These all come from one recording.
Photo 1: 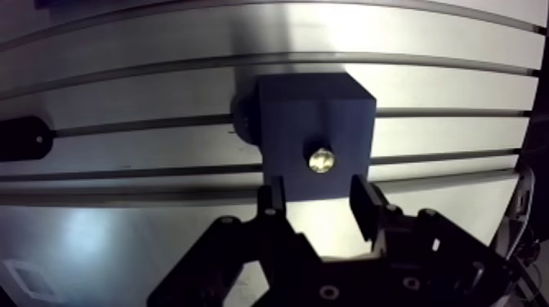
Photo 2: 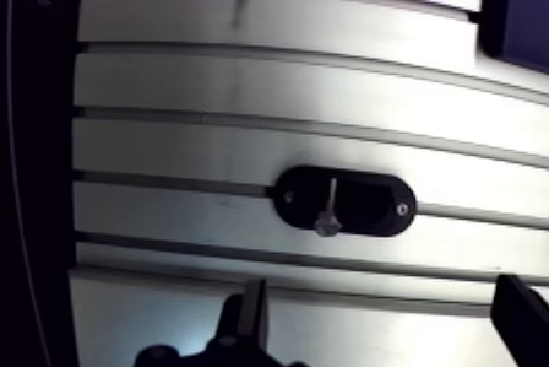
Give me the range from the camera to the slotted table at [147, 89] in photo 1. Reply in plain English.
24.9 cm.
